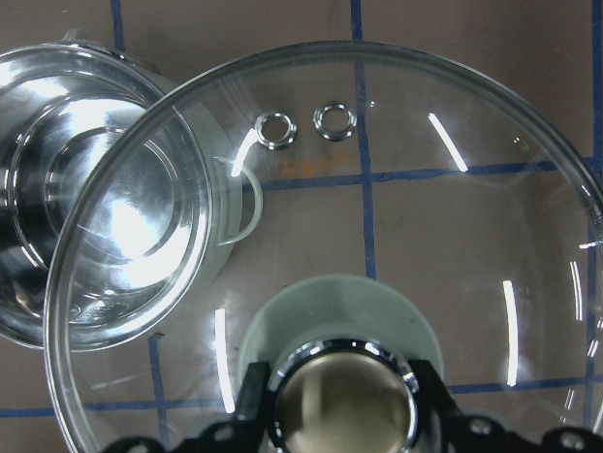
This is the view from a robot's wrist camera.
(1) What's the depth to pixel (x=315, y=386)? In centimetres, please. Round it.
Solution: Around 13 centimetres.
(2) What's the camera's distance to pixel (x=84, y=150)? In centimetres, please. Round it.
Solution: Roughly 44 centimetres from the viewpoint.
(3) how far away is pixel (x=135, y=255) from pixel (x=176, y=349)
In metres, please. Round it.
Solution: About 0.16 metres apart.
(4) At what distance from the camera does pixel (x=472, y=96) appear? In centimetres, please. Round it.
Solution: The camera is 19 centimetres from pixel (x=472, y=96).
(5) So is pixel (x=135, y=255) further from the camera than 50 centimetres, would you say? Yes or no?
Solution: No.
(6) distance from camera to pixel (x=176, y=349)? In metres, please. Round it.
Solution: It's roughly 0.50 metres from the lens.
